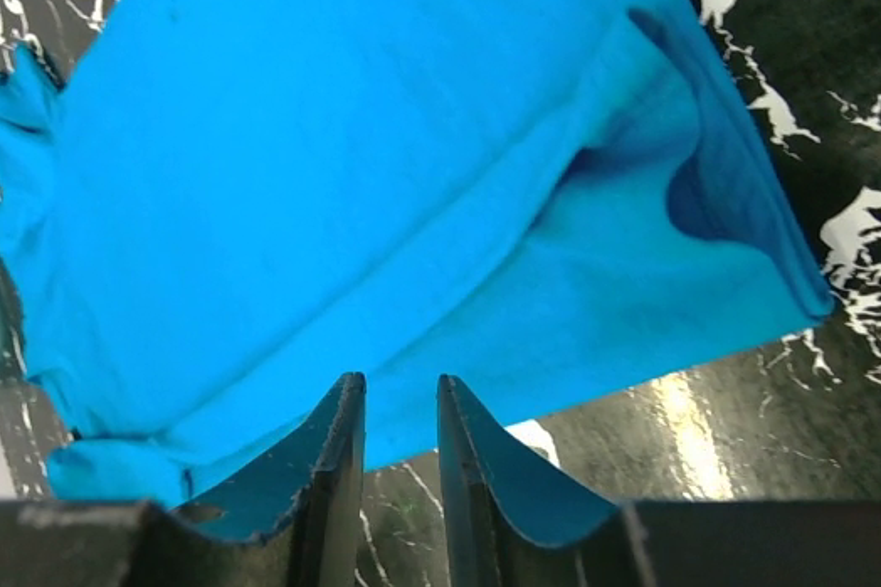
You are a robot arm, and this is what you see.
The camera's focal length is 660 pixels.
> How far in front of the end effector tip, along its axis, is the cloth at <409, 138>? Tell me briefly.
Looking down the gripper's axis, the fingertips are behind the cloth at <409, 138> by 0.155m.
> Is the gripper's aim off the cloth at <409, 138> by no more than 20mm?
no
